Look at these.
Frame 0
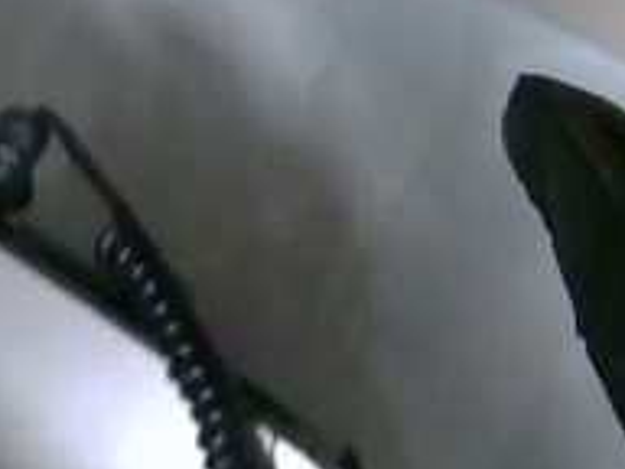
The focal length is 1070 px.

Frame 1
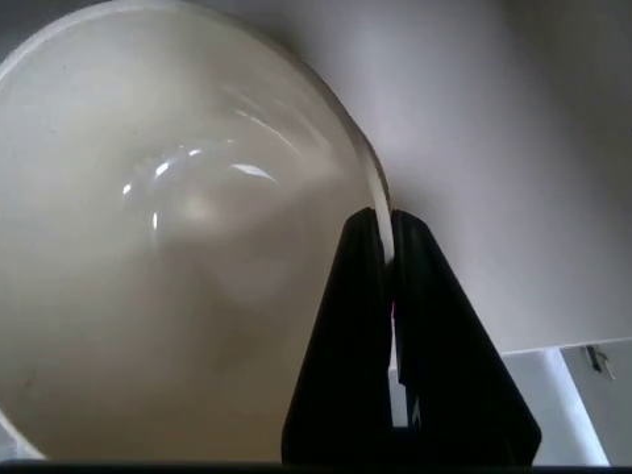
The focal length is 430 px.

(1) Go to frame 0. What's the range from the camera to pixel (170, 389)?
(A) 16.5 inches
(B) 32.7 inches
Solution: A
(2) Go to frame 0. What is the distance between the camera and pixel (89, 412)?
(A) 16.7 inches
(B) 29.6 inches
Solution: A
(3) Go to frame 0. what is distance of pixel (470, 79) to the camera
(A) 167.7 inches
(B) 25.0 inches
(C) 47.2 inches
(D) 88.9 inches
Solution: B
